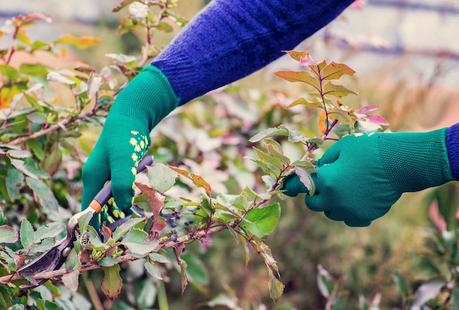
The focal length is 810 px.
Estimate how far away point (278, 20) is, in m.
1.062
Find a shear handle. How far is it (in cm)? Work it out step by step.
Position in the image: (108, 187)
Edges: (91, 207), (152, 156)
Size in pixels = √((152 − 91)² + (207 − 156)²) = 80 px
Actual size ≈ 8.8 cm
Distance from the camera = focal length × actual size / size in pixels = 810 × 8.8 / 80 = 89.1 cm
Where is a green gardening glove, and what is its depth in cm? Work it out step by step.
Position in the image: (375, 174)
Edges: (287, 194), (445, 150)
Size in pixels = √((445 − 287)² + (194 − 150)²) = 164 px
Actual size ≈ 18.5 cm
Distance from the camera = focal length × actual size / size in pixels = 810 × 18.5 / 164 = 91.4 cm
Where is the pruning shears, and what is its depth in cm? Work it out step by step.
Position in the image: (67, 242)
Edges: (20, 289), (148, 155)
Size in pixels = √((148 − 20)² + (289 − 155)²) = 185 px
Actual size ≈ 19.3 cm
Distance from the camera = focal length × actual size / size in pixels = 810 × 19.3 / 185 = 84.5 cm
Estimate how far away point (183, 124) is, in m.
1.348
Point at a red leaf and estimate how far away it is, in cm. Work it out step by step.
Position in the image: (153, 207)
Edges: (144, 184), (161, 230)
Size in pixels = √((161 − 144)² + (230 − 184)²) = 49 px
Actual size ≈ 5.1 cm
Distance from the camera = focal length × actual size / size in pixels = 810 × 5.1 / 49 = 84.3 cm
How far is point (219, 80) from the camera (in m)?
1.057
